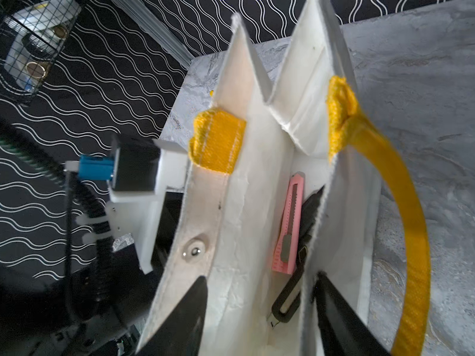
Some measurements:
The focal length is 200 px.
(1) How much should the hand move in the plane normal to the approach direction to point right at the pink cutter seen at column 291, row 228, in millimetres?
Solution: 37 mm right / 99 mm down.
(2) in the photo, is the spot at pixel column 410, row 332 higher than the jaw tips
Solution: No.
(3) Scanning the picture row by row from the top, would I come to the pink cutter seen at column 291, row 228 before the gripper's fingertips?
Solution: Yes.
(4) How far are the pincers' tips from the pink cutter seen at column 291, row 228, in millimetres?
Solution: Around 189 mm.
